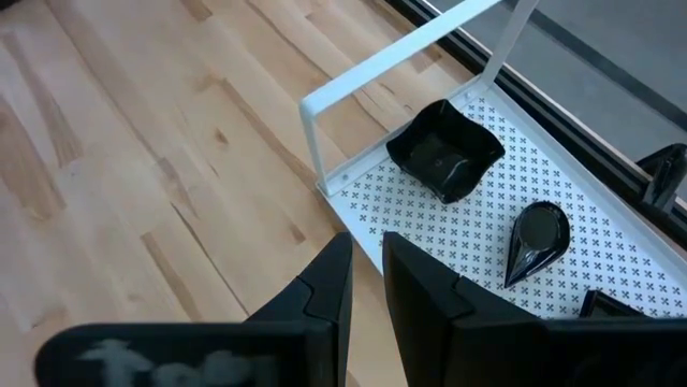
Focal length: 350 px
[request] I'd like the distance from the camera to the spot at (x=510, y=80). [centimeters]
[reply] 38.3 centimeters.
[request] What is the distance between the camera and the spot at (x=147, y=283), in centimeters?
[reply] 33.9 centimeters from the camera.
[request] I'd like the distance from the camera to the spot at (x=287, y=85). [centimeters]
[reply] The depth is 41.6 centimeters.
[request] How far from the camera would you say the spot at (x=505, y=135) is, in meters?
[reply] Looks like 0.379 meters.
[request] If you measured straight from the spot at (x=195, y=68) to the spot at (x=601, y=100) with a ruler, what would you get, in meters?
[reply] I get 1.564 meters.
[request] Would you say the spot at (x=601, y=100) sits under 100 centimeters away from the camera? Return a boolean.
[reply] false
